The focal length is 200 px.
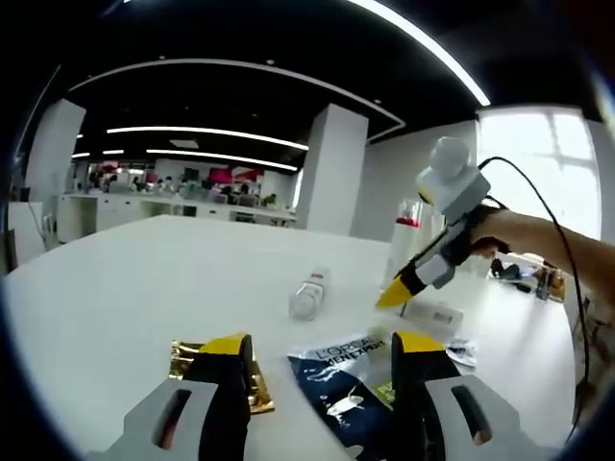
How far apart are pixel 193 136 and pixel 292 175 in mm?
2898

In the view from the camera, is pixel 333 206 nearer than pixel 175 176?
Yes

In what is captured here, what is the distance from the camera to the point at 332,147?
2.700 metres

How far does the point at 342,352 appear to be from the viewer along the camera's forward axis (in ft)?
0.499

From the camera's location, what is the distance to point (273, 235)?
0.730 meters

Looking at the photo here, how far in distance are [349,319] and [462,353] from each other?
0.140 metres

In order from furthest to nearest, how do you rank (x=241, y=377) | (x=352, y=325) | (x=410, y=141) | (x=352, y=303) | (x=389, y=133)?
(x=389, y=133), (x=410, y=141), (x=352, y=303), (x=352, y=325), (x=241, y=377)

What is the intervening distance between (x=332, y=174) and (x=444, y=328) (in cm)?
278.7

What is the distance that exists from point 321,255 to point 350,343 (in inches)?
14.81

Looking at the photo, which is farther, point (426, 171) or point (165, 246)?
point (165, 246)

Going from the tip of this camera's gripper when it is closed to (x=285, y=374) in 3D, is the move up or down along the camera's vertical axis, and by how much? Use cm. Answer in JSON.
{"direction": "down", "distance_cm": 4.3}

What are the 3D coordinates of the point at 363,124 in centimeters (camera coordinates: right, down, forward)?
(73.0, -186.8, 277.4)

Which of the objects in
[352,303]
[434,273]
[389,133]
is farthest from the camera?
[389,133]

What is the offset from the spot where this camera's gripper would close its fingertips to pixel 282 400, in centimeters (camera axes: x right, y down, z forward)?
(-1.9, 4.7, -2.8)

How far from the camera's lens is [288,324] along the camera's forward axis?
19.1cm

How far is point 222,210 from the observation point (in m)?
2.124

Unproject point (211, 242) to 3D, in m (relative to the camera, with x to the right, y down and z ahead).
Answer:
(-0.264, 0.000, 0.462)

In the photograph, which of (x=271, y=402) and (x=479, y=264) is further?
(x=479, y=264)

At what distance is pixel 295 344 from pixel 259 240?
0.475 m

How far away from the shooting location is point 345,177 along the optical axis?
9.338 ft

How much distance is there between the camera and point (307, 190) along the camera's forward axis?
290.2cm

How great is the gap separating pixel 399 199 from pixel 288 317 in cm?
324.6

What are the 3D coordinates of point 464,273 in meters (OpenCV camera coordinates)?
(0.594, 0.123, 0.661)

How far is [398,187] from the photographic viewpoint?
308.6 cm

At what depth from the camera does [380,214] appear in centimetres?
348.3

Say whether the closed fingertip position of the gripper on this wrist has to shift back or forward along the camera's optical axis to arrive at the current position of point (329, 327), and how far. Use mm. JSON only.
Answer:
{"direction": "forward", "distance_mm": 74}

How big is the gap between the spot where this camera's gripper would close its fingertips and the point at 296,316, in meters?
0.091
